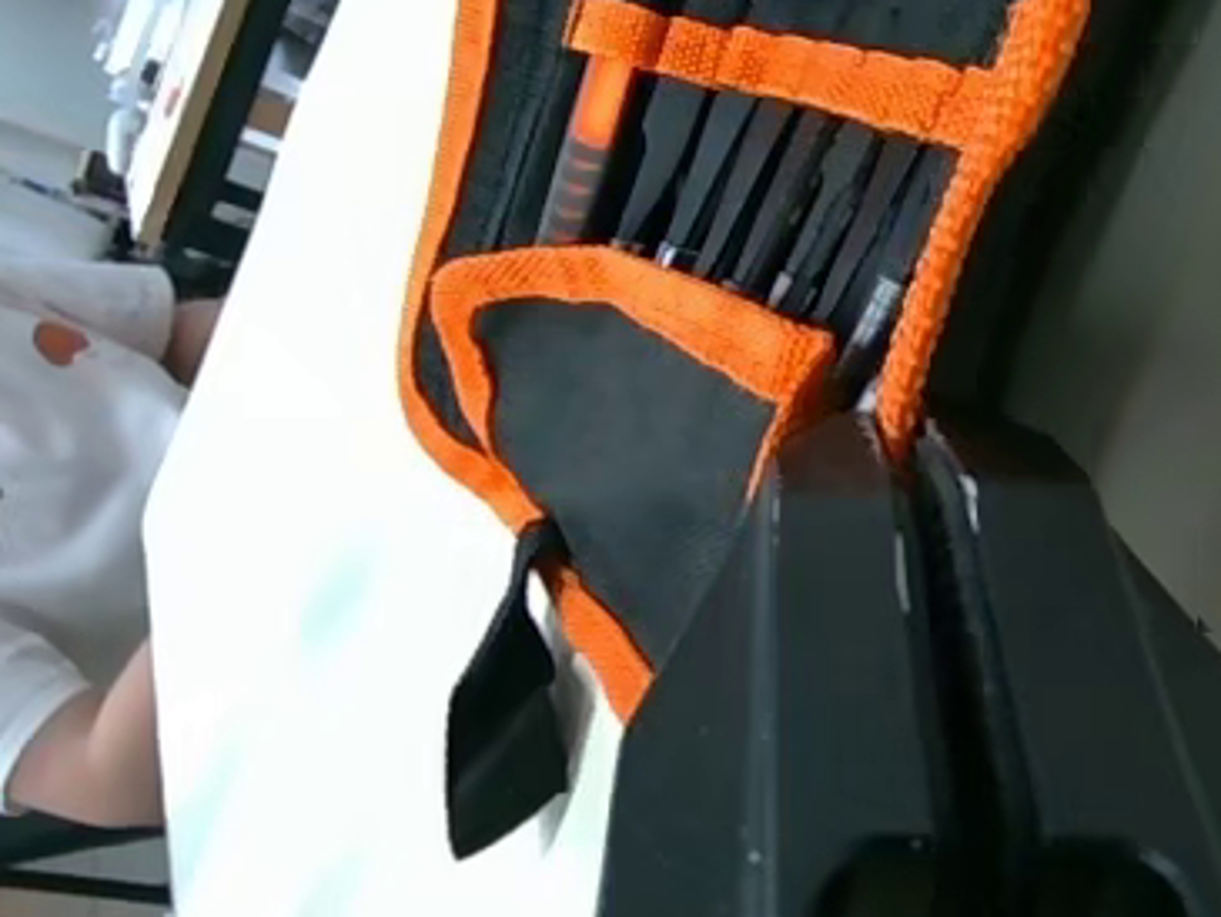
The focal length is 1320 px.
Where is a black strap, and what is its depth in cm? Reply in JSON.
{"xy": [506, 764], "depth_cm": 19.1}
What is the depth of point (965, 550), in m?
0.073
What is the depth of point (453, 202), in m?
0.215
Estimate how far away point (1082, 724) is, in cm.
6.2
